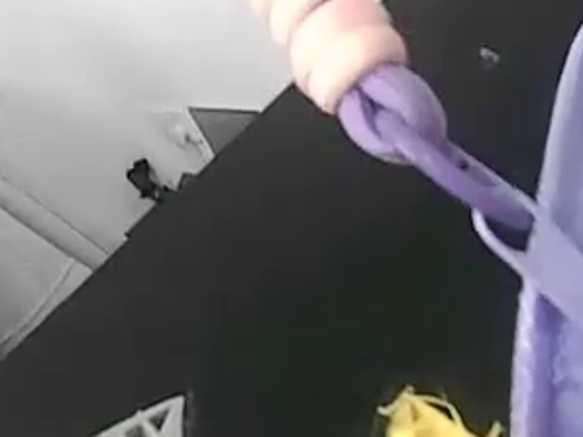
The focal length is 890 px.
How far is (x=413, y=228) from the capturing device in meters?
0.472

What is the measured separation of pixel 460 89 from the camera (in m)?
0.532

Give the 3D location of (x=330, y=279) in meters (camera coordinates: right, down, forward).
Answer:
(0.021, 0.032, 0.479)

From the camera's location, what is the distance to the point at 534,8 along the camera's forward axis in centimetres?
55.1

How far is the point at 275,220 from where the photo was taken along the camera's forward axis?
53.8 centimetres

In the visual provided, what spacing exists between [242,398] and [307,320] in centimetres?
5.1

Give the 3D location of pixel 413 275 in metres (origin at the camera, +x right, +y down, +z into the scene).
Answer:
(0.060, 0.028, 0.450)

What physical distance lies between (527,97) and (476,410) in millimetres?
195

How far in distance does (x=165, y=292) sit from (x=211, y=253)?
0.036m

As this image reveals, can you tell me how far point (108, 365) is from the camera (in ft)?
1.723

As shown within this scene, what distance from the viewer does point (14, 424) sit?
53.1 cm

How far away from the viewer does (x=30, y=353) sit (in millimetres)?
572

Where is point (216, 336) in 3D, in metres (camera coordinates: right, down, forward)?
(-0.041, 0.064, 0.494)

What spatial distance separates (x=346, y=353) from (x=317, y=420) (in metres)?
0.036

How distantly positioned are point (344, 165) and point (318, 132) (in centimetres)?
4.8

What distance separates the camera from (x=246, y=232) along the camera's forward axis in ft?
1.790

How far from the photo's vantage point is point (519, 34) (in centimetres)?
54.0
